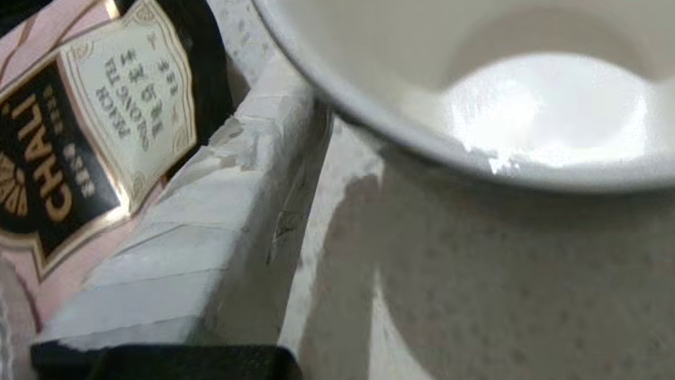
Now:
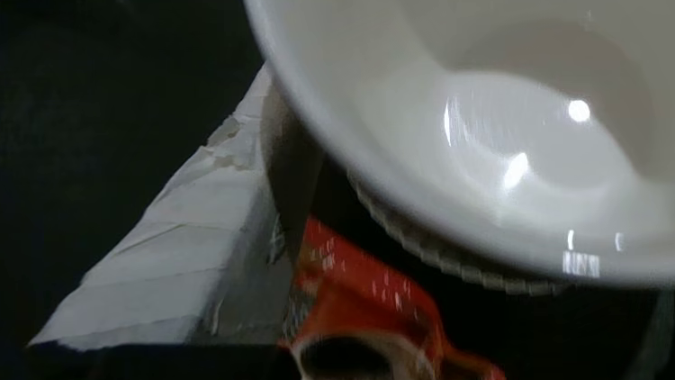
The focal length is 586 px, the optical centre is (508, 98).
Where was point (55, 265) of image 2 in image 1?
out of view
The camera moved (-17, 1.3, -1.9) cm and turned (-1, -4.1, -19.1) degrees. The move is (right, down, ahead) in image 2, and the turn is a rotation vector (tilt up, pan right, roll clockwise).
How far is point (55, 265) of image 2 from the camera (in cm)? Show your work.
Same point in image 1: out of view, so can't triangulate
Depth ≈ 15.8 cm
